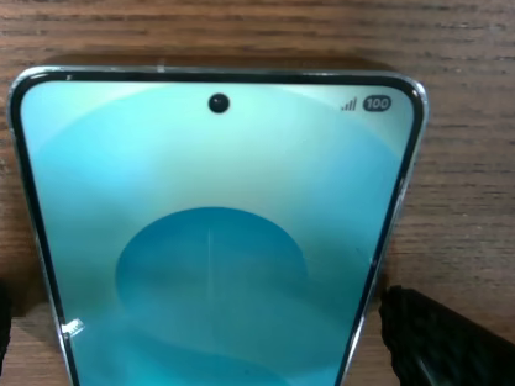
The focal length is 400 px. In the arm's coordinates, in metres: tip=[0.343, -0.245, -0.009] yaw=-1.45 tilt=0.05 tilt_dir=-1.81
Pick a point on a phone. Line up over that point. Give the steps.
Phone: pixel (216, 176)
Where the gripper would land: (200, 307)
Gap right in the picture ≈ 0.003 m
Gap up in the picture ≈ 0.039 m
Picture right, in the arm's axes = (cos(yaw), sin(yaw)) = (cos(-1.45), sin(-1.45)) = (0.121, -0.993)
Picture up, in the arm's axes = (-sin(yaw), cos(yaw)) = (0.993, 0.121)
Move = gap right × picture right + gap up × picture up = 0.003 × (0.121, -0.993) + 0.039 × (0.993, 0.121) = (0.039, 0.002) m
Target = tip + move = (0.343, -0.245) + (0.039, 0.002) = (0.382, -0.243) m
Distance to move = √(0.039² + 0.002²) = 0.039 m
Already lined up (within 0.02 m)? 0.039 ≥ 0.02, so no
